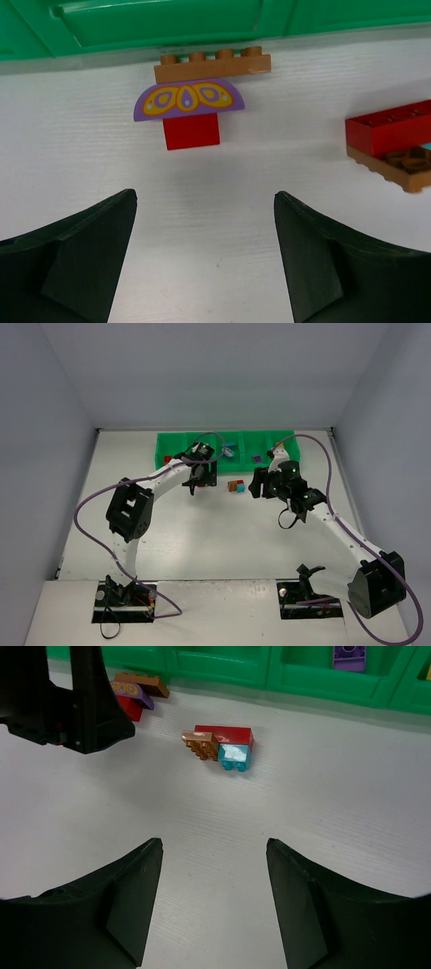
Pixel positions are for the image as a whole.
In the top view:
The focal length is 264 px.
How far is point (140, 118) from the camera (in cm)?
14.6
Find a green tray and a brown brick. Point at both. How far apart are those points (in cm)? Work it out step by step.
Green tray: pixel (168, 23), depth ≈ 12.3 cm
Brown brick: pixel (212, 66), depth ≈ 14.0 cm
Offset in the image plane ≈ 2.5 cm
Depth offset = 14.0 - 12.3 = 1.7 cm
Total distance = sqrt(offset in the image plane^2 + depth offset^2) = sqrt(2.5^2 + 1.7^2) = 3.0 cm
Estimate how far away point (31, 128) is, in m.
0.173
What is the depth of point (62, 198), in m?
0.192
